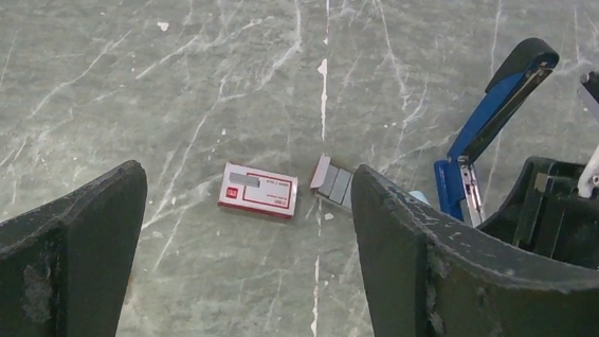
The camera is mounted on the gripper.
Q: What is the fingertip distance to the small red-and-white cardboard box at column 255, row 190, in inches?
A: 10.6
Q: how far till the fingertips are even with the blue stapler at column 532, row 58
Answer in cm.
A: 18.7
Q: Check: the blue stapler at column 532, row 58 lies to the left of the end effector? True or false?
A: False.
